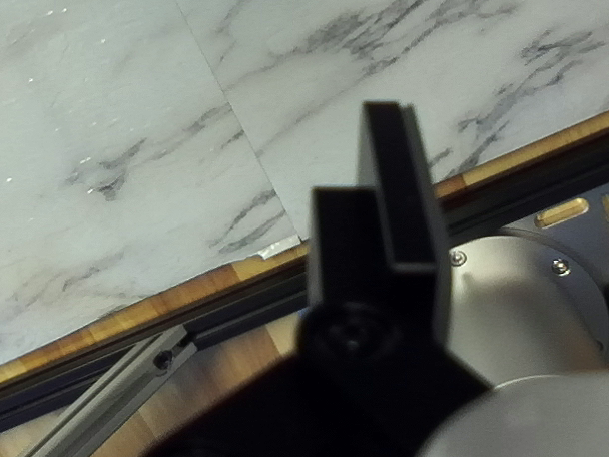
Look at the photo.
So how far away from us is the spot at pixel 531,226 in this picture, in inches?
22.4
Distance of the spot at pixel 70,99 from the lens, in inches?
20.9
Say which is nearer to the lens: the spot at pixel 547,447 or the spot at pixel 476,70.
spot at pixel 547,447
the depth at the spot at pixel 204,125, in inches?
21.3
